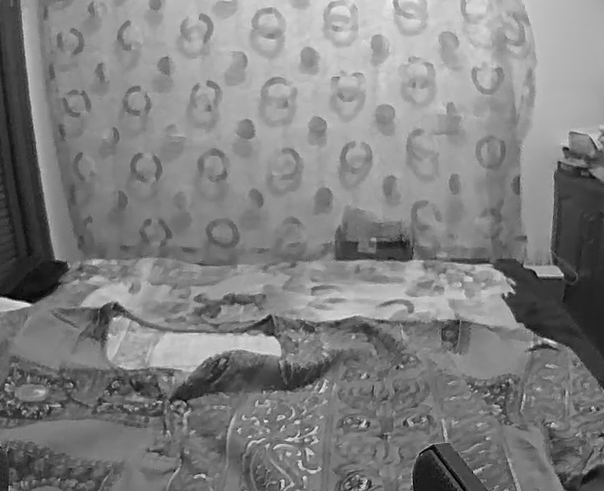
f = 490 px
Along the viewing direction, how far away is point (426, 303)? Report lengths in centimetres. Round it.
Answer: 126 cm
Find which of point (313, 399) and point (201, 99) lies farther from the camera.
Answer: point (201, 99)
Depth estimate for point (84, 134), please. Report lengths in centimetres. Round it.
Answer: 216 cm
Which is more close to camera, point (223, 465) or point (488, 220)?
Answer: point (223, 465)
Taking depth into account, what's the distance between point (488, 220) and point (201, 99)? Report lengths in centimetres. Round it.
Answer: 139 cm
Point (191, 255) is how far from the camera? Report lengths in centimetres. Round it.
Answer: 230 cm
